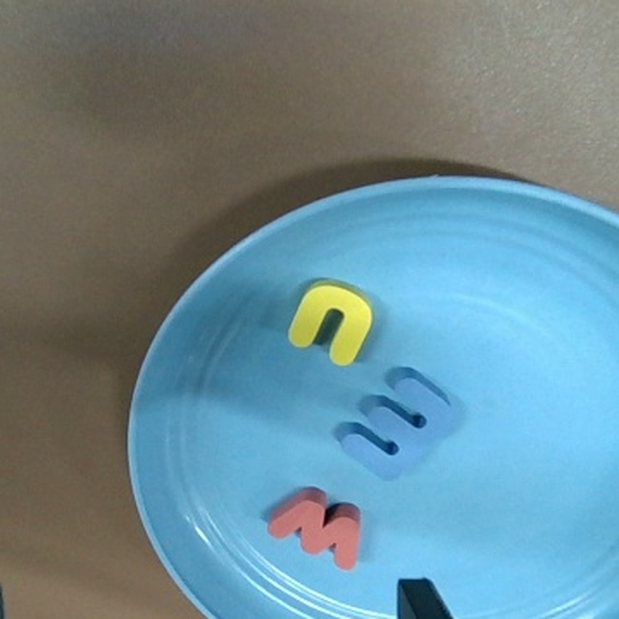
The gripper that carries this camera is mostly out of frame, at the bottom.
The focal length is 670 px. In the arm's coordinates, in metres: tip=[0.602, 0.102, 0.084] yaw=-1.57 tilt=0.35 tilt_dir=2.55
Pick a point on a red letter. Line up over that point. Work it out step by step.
Red letter: at (314, 530)
Where the gripper would land: (260, 426)
Gap right in the picture ≈ 0.022 m
Gap up in the picture ≈ -0.039 m
Picture right, in the arm's axes = (cos(yaw), sin(yaw)) = (cos(-1.57), sin(-1.57)) = (0.001, -1.000)
Picture up, in the arm's axes = (-sin(yaw), cos(yaw)) = (1.000, 0.001)
Move = gap right · picture right + gap up · picture up = 0.022 · (0.001, -1.000) + (-0.039) · (1.000, 0.001) = (-0.039, -0.022) m
Goal = tip + move = (0.602, 0.102) + (-0.039, -0.022) = (0.563, 0.080) m
Distance to move = √((-0.039)² + (-0.022)²) = 0.045 m
Lined up before moving (within 0.02 m)? 0.045 ≥ 0.02, so no
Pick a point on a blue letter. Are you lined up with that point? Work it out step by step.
Blue letter: at (397, 421)
Where the gripper would land: (260, 426)
Gap right in the picture ≈ 0.047 m
Gap up in the picture ≈ 0.010 m
Picture right, in the arm's axes = (cos(yaw), sin(yaw)) = (cos(-1.57), sin(-1.57)) = (0.001, -1.000)
Picture up, in the arm's axes = (-sin(yaw), cos(yaw)) = (1.000, 0.001)
Move = gap right · picture right + gap up · picture up = 0.047 · (0.001, -1.000) + 0.010 · (1.000, 0.001) = (0.010, -0.047) m
Goal = tip + move = (0.602, 0.102) + (0.010, -0.047) = (0.612, 0.055) m
Distance to move = √(0.010² + (-0.047)²) = 0.048 m
Lined up (within 0.02 m)? 0.048 ≥ 0.02, so no
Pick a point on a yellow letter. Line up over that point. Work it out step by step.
Yellow letter: at (337, 295)
Where the gripper would land: (260, 426)
Gap right in the picture ≈ 0.025 m
Gap up in the picture ≈ 0.052 m
Picture right, in the arm's axes = (cos(yaw), sin(yaw)) = (cos(-1.57), sin(-1.57)) = (0.001, -1.000)
Picture up, in the arm's axes = (-sin(yaw), cos(yaw)) = (1.000, 0.001)
Move = gap right · picture right + gap up · picture up = 0.025 · (0.001, -1.000) + 0.052 · (1.000, 0.001) = (0.052, -0.025) m
Goal = tip + move = (0.602, 0.102) + (0.052, -0.025) = (0.654, 0.077) m
Distance to move = √(0.052² + (-0.025)²) = 0.058 m
Lined up before moving (within 0.02 m)? 0.058 ≥ 0.02, so no
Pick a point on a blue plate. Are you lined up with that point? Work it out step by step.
Blue plate: at (606, 447)
Where the gripper would land: (260, 426)
Gap right in the picture ≈ 0.116 m
Gap up in the picture ≈ 0.002 m
Picture right, in the arm's axes = (cos(yaw), sin(yaw)) = (cos(-1.57), sin(-1.57)) = (0.001, -1.000)
Picture up, in the arm's axes = (-sin(yaw), cos(yaw)) = (1.000, 0.001)
Move = gap right · picture right + gap up · picture up = 0.116 · (0.001, -1.000) + 0.002 · (1.000, 0.001) = (0.002, -0.116) m
Goal = tip + move = (0.602, 0.102) + (0.002, -0.116) = (0.604, -0.014) m
Distance to move = √(0.002² + (-0.116)²) = 0.116 m
Lined up (within 0.02 m)? 0.116 ≥ 0.02, so no
